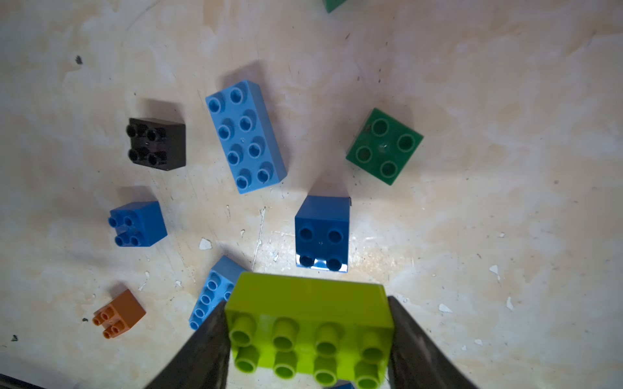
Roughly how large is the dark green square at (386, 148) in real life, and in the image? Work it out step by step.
Actual span ≈ 3.2 cm
Edge pixels: (360, 132), (407, 161)
Span in pixels = √((407 - 360)² + (161 - 132)²) = 55 px
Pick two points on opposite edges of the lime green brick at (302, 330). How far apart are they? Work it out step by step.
Actual span ≈ 6.2 cm
Edge pixels: (228, 324), (392, 339)
Span in pixels = √((392 - 228)² + (339 - 324)²) = 165 px
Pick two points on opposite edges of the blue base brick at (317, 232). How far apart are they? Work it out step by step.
Actual span ≈ 3.0 cm
Edge pixels: (296, 232), (348, 234)
Span in pixels = √((348 - 296)² + (234 - 232)²) = 52 px
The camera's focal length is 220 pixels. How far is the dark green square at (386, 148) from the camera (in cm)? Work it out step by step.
Distance from the camera = focal length · actual span / span in pixels = 220 · 3.2 / 55 = 12.8 cm
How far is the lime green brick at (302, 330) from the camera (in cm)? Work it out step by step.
Distance from the camera = focal length · actual span / span in pixels = 220 · 6.2 / 165 = 8.3 cm
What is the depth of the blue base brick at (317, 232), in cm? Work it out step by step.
Distance from the camera = focal length · actual span / span in pixels = 220 · 3.0 / 52 = 12.7 cm
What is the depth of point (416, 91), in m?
0.134
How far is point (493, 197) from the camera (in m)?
0.140
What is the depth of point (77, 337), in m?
0.271
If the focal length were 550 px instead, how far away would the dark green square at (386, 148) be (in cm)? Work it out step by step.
Distance from the camera = focal length · actual span / span in pixels = 550 · 3.2 / 55 = 32.0 cm
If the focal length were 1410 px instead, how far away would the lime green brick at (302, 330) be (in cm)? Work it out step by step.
Distance from the camera = focal length · actual span / span in pixels = 1410 · 6.2 / 165 = 53.0 cm
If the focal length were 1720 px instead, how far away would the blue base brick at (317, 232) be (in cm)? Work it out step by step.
Distance from the camera = focal length · actual span / span in pixels = 1720 · 3.0 / 52 = 99.2 cm
